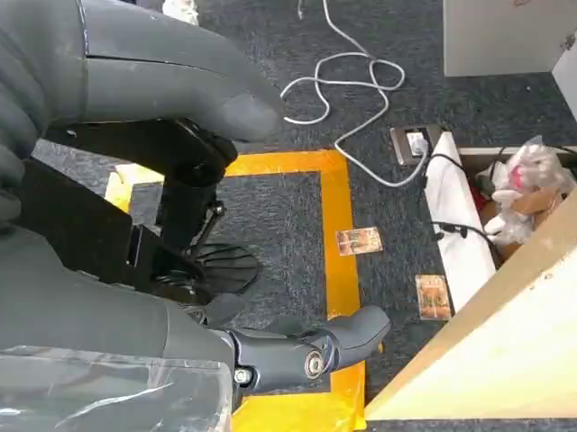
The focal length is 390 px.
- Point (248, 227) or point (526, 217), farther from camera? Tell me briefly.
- Measured from the camera, the farther of point (248, 227) and point (526, 217) is point (248, 227).
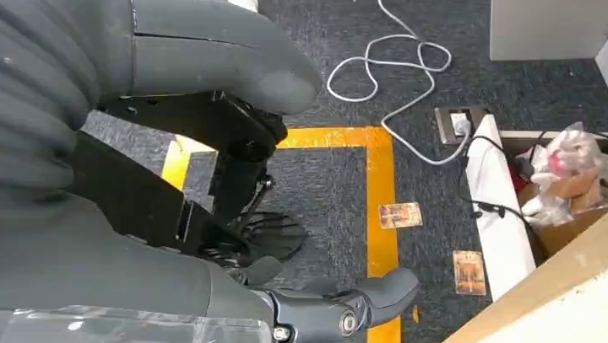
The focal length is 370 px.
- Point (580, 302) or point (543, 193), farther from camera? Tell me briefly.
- Measured from the camera, the farther of point (580, 302) and point (543, 193) is point (543, 193).
